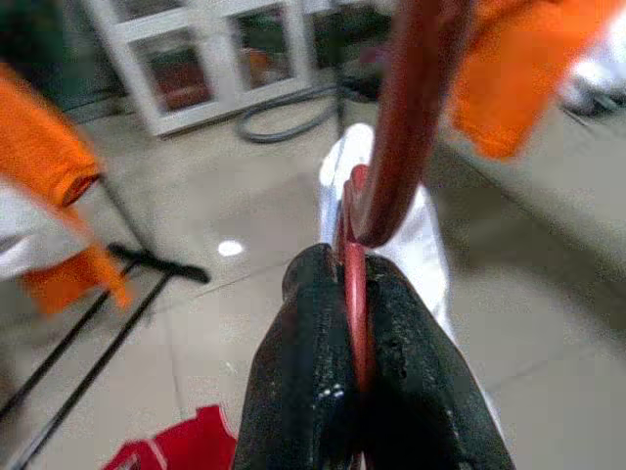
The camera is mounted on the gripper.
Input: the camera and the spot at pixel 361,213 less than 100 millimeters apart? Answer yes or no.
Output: yes
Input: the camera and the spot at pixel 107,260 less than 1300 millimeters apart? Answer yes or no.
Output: yes
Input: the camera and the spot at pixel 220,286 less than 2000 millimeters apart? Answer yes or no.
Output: yes
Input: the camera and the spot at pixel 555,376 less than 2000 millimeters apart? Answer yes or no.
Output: yes
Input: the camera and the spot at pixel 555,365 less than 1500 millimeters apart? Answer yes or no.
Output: yes
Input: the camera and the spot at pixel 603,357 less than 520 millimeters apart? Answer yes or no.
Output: no
